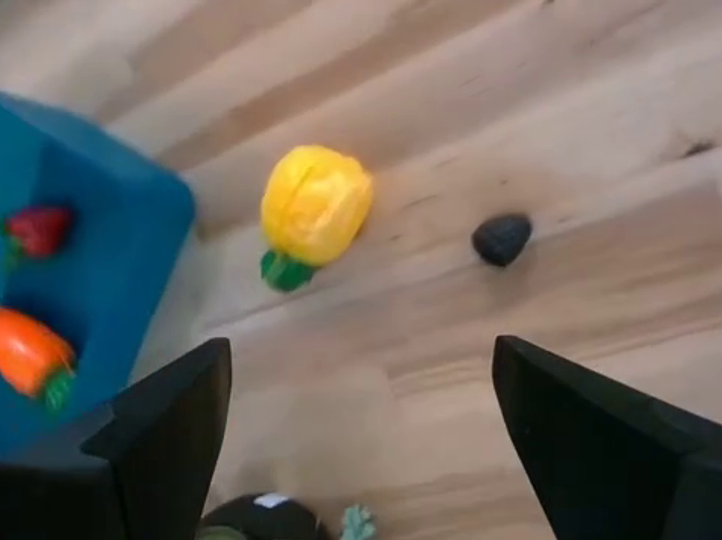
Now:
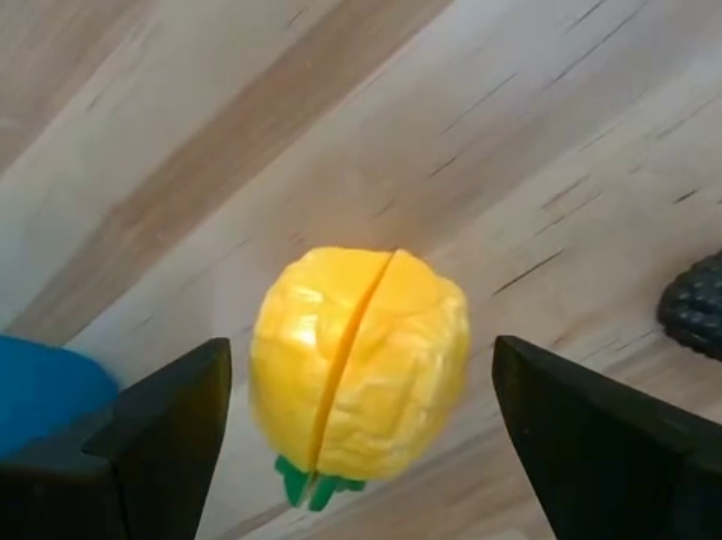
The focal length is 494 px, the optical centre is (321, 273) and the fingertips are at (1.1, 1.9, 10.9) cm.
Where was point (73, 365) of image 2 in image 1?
[180, 182]
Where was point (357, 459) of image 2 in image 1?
[297, 234]
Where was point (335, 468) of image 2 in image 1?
[286, 239]
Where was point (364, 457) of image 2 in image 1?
[300, 234]
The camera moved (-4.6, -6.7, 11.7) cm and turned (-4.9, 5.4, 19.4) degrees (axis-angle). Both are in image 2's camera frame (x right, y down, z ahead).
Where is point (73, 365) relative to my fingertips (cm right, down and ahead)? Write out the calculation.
Same point in image 1: (180, 182)
Lens distortion: small
With the camera's turn undone = (180, 182) rotated by (4.9, -5.4, -19.4) degrees = (95, 198)
Parallax in y = 198 − 365 = -167 px
Pixels from centre = 198 − 273 = -75 px
Depth = (focal length × move down − pixels from centre × move ahead) / parallax = (494 × (-6.7) − (-75) × 11.7) / (-167) = (-3309.8 − (-877.5)) / (-167) = -2432.3 / (-167) = 14.6 cm
Right of the camera = (x − centre x) × depth / focal length = (73 − 321) × 14.6 / 494 = -7.3 cm
Down from the camera = (y − centre y) × depth / focal length = (365 − 273) × 14.6 / 494 = 2.7 cm
Offset = (right, down, depth) − fingertips = (-7.3, 2.7, 14.6) − (1.1, 1.9, 10.9) = (-8.4, 0.8, 3.7) cm
Between the fingers? no
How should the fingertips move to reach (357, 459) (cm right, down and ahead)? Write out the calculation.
Same point in image 1: (297, 234)
Lens distortion: small
With the camera's turn undone = (297, 234) rotated by (4.9, -5.4, -19.4) degrees = (231, 210)
Parallax in y = 210 − 459 = -249 px
Pixels from centre = 210 − 273 = -63 px
Depth = (focal length × move down − pixels from centre × move ahead) / parallax = (494 × (-6.7) − (-63) × 11.7) / (-249) = (-3309.8 − (-737.1)) / (-249) = -2572.7 / (-249) = 10.3 cm
Right of the camera = (x − centre x) × depth / focal length = (357 − 321) × 10.3 / 494 = 0.8 cm
Down from the camera = (y − centre y) × depth / focal length = (459 − 273) × 10.3 / 494 = 3.9 cm
Offset = (right, down, depth) − fingertips = (0.8, 3.9, 10.3) − (1.1, 1.9, 10.9) = (-0.3, 2.0, -0.6) cm
Between the fingers? maybe
